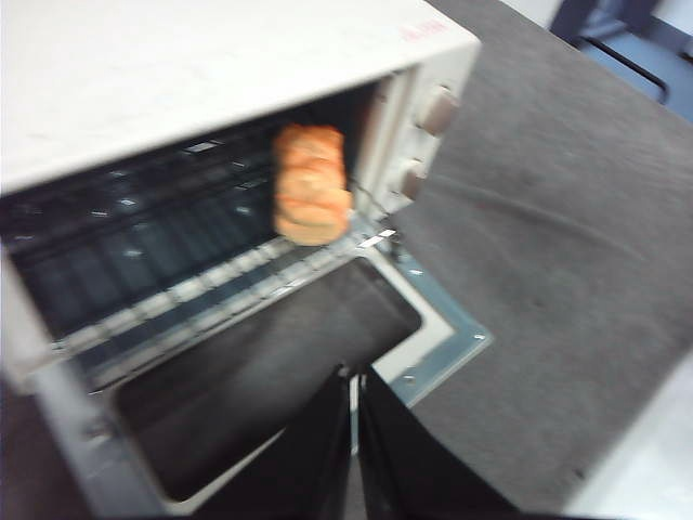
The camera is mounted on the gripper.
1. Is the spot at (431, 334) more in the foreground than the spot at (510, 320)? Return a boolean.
True
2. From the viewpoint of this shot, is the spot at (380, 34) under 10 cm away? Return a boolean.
False
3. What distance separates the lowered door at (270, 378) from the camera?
Roughly 39 cm
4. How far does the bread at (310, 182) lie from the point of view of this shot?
Roughly 36 cm
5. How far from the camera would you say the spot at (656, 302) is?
Roughly 53 cm
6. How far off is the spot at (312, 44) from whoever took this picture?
Roughly 32 cm
